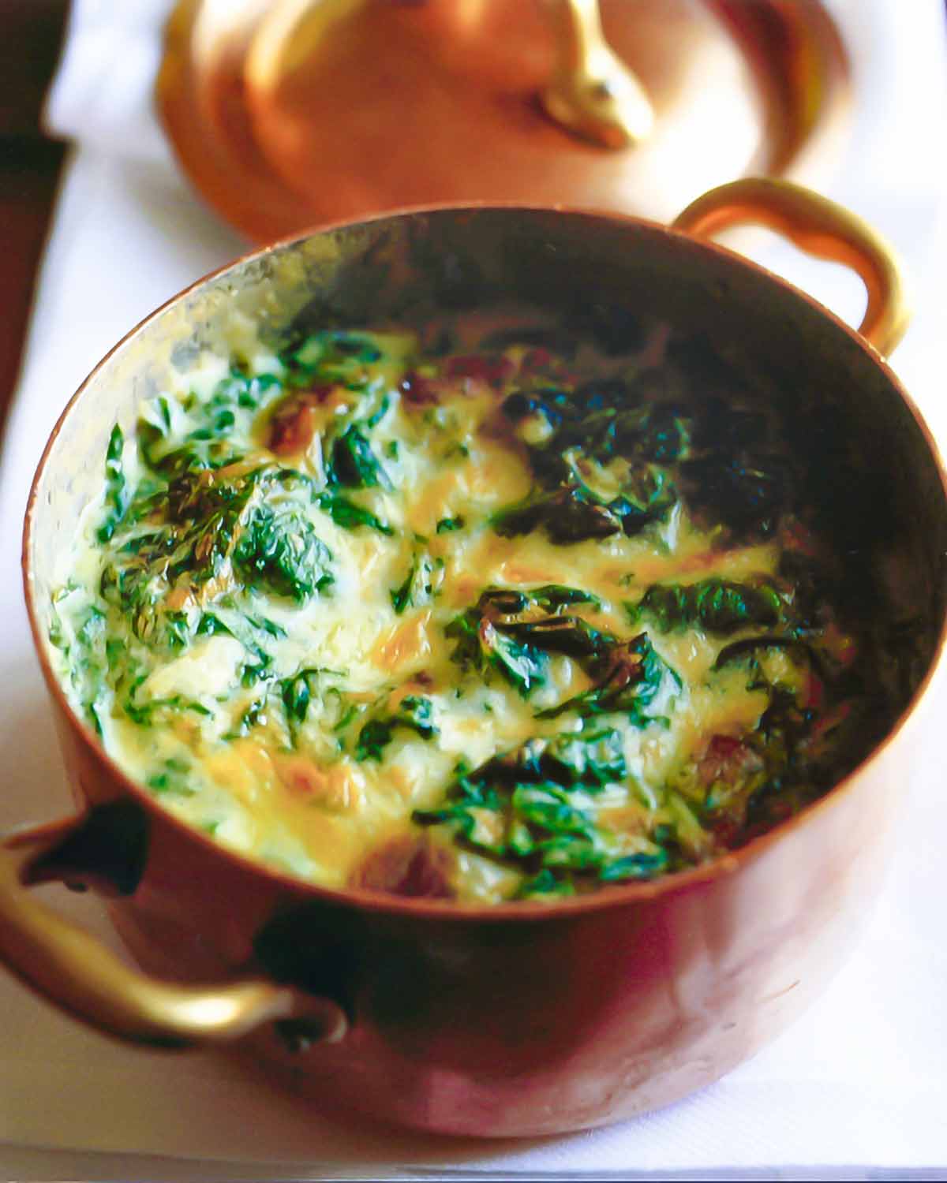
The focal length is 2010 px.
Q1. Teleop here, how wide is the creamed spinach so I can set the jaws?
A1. 165 millimeters

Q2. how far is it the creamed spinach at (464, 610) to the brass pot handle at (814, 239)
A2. 110 millimeters

